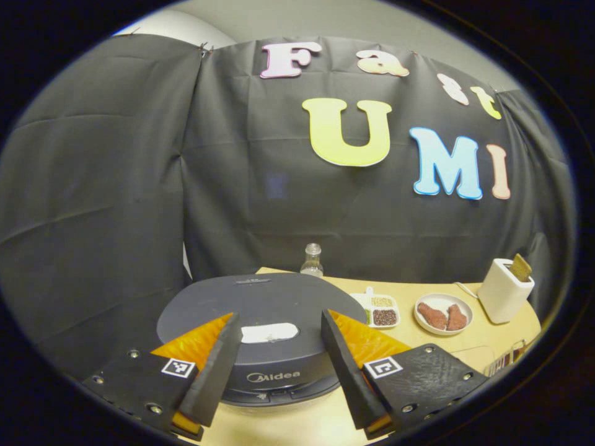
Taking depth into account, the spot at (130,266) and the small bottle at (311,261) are 64.9 cm apart.
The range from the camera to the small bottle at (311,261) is 51.7 cm.
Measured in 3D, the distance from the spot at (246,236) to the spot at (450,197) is 88.5 cm.
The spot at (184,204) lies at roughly 76.3 cm from the camera.
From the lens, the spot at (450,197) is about 63.5 cm away.
